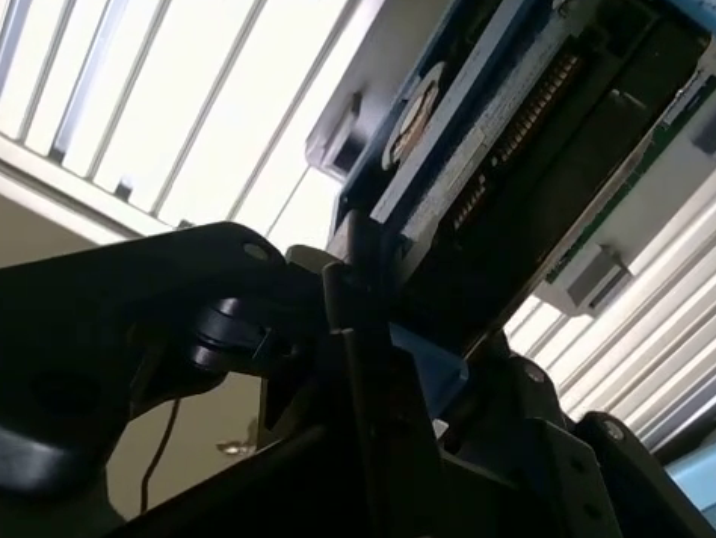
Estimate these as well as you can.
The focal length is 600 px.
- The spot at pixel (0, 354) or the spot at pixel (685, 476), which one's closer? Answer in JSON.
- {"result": "spot at pixel (0, 354)"}
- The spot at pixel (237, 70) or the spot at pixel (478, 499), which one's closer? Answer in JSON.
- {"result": "spot at pixel (478, 499)"}
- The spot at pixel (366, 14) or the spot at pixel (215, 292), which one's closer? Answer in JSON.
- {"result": "spot at pixel (215, 292)"}
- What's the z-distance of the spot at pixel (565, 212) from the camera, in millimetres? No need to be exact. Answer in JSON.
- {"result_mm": 118}
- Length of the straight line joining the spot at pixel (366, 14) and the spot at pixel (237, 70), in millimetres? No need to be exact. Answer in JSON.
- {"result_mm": 74}
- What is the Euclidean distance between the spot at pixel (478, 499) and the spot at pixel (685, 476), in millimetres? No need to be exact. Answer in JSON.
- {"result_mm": 400}
